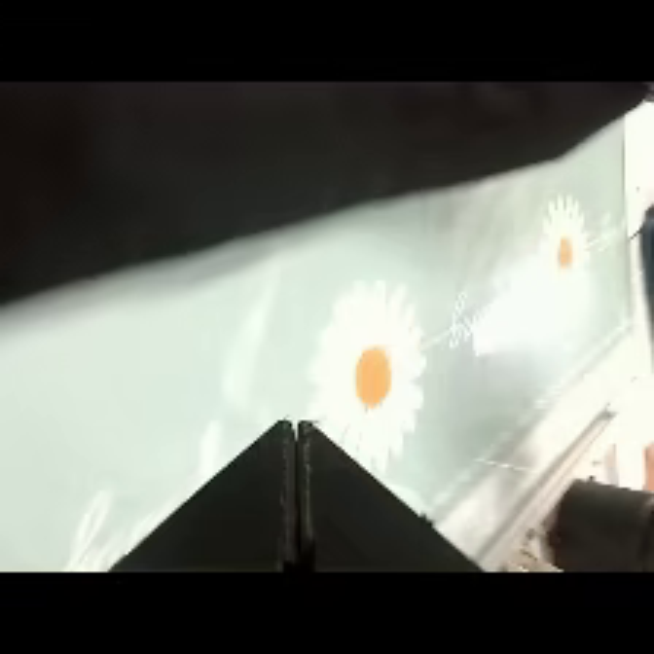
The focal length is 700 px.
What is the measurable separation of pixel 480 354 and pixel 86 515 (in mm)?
356

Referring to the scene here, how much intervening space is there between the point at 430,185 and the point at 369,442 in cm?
18.6

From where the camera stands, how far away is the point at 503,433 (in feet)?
1.94

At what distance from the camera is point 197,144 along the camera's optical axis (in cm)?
33.7

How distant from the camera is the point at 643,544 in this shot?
1.860ft

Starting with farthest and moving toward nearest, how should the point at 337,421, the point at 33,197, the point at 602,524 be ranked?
the point at 602,524
the point at 337,421
the point at 33,197

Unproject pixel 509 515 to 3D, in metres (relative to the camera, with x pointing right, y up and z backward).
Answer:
(0.175, -0.151, -0.599)

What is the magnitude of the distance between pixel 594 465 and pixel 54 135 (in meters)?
0.64

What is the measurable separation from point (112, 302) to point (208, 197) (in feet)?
0.25

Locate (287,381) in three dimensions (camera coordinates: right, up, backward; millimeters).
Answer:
(-10, -24, -391)

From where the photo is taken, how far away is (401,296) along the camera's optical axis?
0.47 metres

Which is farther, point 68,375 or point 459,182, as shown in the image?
point 459,182

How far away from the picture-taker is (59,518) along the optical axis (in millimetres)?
290

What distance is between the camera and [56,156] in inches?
11.17

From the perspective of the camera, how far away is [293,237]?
1.281ft

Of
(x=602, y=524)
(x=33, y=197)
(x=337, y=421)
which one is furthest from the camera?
(x=602, y=524)

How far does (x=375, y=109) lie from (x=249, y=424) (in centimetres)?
21.5

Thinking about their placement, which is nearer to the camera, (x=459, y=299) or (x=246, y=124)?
(x=246, y=124)

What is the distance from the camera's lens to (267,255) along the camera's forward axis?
14.79 inches

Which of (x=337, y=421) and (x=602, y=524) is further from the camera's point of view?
(x=602, y=524)

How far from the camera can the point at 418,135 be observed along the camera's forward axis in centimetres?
47.9

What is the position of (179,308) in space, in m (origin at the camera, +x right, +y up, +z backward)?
(-0.060, 0.014, -0.333)

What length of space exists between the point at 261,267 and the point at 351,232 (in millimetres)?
82
